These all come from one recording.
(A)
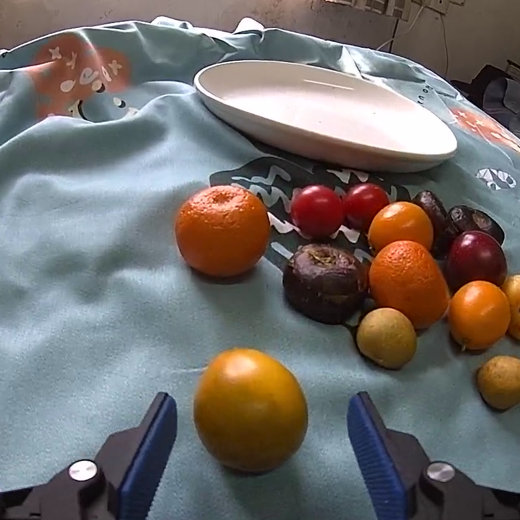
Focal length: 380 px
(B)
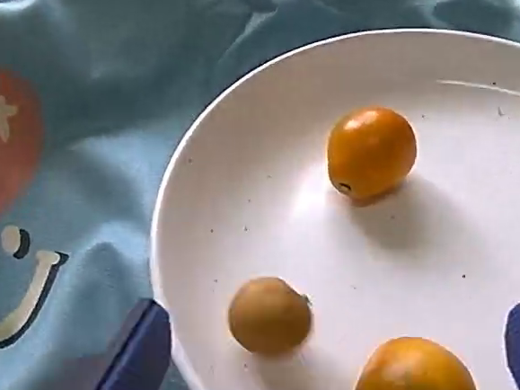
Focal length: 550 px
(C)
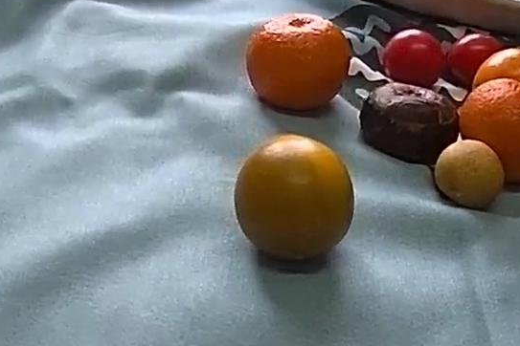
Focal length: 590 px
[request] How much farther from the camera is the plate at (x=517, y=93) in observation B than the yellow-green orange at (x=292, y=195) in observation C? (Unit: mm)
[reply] 119 millimetres
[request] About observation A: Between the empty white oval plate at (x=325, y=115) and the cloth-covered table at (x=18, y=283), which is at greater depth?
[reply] The empty white oval plate
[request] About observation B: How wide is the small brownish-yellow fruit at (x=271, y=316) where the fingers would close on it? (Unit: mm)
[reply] 28 millimetres
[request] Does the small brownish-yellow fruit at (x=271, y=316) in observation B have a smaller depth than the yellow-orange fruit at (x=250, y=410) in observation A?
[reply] No
